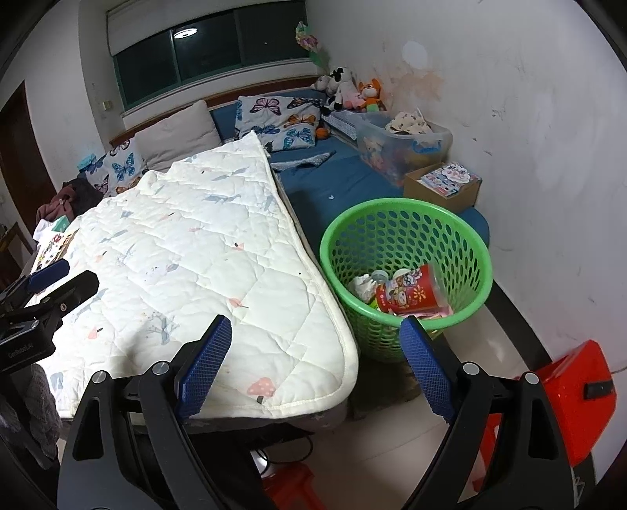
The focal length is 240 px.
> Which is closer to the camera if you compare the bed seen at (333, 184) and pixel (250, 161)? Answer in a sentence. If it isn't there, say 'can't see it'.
It's pixel (250, 161).
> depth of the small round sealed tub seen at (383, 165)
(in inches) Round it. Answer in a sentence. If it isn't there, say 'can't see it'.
can't see it
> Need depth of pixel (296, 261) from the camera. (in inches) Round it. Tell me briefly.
12 inches.
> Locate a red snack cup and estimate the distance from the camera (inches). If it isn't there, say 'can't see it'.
(408, 298), 15 inches
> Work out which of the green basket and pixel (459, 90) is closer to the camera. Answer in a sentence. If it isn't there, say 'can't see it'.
The green basket is closer.
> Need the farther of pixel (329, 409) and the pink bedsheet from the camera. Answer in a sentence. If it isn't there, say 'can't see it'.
can't see it
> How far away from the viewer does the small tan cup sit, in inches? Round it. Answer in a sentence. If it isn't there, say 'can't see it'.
can't see it
